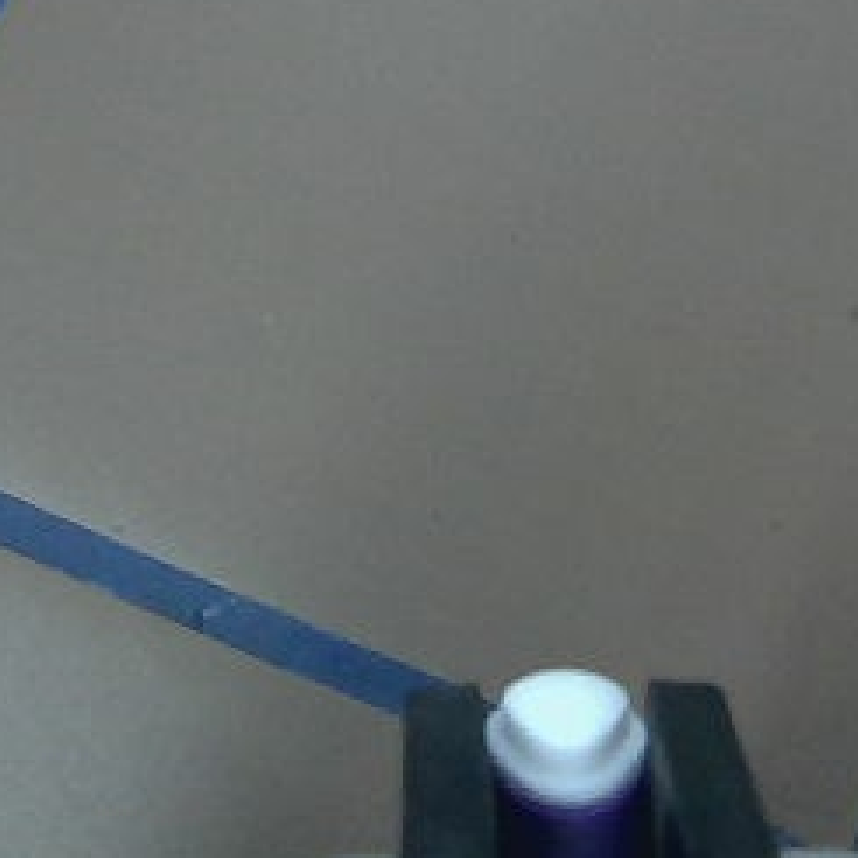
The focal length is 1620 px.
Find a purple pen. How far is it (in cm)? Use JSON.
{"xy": [562, 726], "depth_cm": 14.6}
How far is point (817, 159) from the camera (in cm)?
36.3
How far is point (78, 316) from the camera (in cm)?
34.5
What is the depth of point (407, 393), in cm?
34.3
